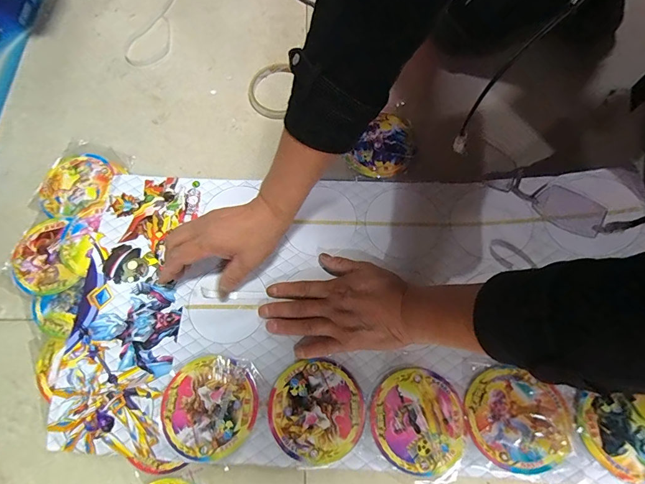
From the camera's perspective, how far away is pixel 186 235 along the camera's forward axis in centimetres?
38.8

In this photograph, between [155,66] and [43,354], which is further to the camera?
[155,66]

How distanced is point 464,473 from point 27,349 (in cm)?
48.4

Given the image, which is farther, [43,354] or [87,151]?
[87,151]

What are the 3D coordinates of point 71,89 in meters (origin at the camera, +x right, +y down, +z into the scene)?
(-0.367, -0.223, 0.527)

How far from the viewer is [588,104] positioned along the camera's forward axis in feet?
1.651

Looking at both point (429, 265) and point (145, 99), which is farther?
point (145, 99)

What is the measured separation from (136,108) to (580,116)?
0.610m

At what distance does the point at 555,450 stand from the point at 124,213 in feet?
1.755

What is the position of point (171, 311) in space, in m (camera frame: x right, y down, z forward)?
(-0.172, 0.079, 0.411)

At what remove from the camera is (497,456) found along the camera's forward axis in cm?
35.9

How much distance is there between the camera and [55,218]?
0.453m

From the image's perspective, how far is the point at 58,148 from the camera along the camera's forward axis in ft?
1.603

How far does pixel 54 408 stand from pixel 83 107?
396 millimetres

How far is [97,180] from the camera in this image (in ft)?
1.532

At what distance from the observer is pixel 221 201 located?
459 mm

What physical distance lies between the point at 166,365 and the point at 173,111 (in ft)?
1.117

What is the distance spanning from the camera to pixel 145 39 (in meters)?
0.552

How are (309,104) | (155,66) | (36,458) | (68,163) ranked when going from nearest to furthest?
(309,104) → (36,458) → (68,163) → (155,66)

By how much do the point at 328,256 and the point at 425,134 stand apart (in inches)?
8.44

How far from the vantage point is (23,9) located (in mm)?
557

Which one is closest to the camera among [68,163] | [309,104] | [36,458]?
[309,104]

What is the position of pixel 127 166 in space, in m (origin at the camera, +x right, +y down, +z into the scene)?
(-0.257, -0.099, 0.476)
